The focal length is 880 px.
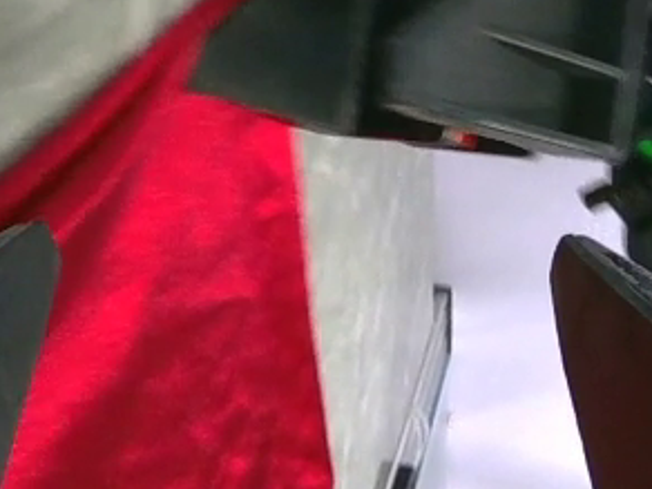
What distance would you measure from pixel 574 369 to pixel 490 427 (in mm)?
761

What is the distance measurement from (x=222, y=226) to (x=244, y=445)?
9.0 cm

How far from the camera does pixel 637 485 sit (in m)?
0.11

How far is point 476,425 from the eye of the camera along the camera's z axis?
0.87 metres

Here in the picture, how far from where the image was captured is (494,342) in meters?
0.81

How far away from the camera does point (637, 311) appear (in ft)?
0.35

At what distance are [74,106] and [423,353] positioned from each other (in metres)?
0.56

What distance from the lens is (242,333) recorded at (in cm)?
30.7

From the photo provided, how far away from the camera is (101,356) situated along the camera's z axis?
0.22 m

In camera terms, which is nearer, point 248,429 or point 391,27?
point 391,27

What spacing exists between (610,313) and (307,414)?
0.26m

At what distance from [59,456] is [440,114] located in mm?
117

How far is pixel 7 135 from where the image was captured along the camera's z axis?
0.17 m

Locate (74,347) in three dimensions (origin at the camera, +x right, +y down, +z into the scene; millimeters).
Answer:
(-58, 24, 207)

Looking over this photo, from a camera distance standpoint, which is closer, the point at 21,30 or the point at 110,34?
the point at 21,30

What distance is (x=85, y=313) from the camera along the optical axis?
21.7 centimetres

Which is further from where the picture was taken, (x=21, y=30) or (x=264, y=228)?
(x=264, y=228)

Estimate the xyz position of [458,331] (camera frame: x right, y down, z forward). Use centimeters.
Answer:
(12.2, 7.9, 81.7)

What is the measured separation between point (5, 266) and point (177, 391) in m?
0.14

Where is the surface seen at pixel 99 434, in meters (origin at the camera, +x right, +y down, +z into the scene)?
(-0.056, 0.046, 0.221)

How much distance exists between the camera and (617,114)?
227 millimetres

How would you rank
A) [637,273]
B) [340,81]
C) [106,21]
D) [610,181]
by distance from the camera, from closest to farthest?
[637,273] < [106,21] < [340,81] < [610,181]

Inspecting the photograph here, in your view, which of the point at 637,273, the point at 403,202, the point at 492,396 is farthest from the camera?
the point at 492,396
